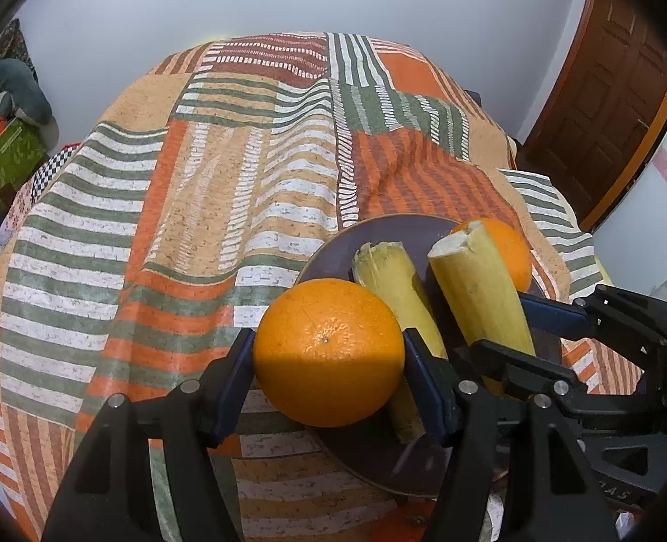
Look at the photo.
1. How far away from the viewer does the dark round plate at <387, 464> sit, in centimetres? Roughly is fine. Use a full sentence.
The depth of the dark round plate at <387, 464> is 11 centimeters.
2. How far away from the viewer does the orange at <329, 351> sit, in centimetres? Roughly is fine. Use a full sentence.
The depth of the orange at <329, 351> is 9 centimeters.
3. How far away from the viewer does the spot at pixel <540, 324> sit, in centimetres? Roughly is fine. Use a full sentence.
The depth of the spot at pixel <540, 324> is 11 centimeters.
4. How far away from the viewer does the spot at pixel <262, 404> sit, in centimetres? Roughly is fine. Use a full sentence.
The depth of the spot at pixel <262, 404> is 13 centimeters.
5. How far away from the viewer does the spot at pixel <390, 458> sit, in centimetres? Roughly is fine. Use a full sentence.
The depth of the spot at pixel <390, 458> is 11 centimeters.
6. How far away from the viewer does the spot at pixel <180, 387> sit, in centimetres? Roughly is fine. Use a full sentence.
The depth of the spot at pixel <180, 387> is 7 centimeters.
7. Do you think the spot at pixel <343, 394> or the spot at pixel <147, 272> is closer to the camera? Use a full sentence.
Comparing the spot at pixel <343, 394> with the spot at pixel <147, 272>, the nearer to the camera is the spot at pixel <343, 394>.
8. What's the camera's distance to the spot at pixel <223, 426>, in centimetres? Roughly is fine. Use a full sentence.
Along the camera's viewing axis, the spot at pixel <223, 426> is 7 centimeters out.
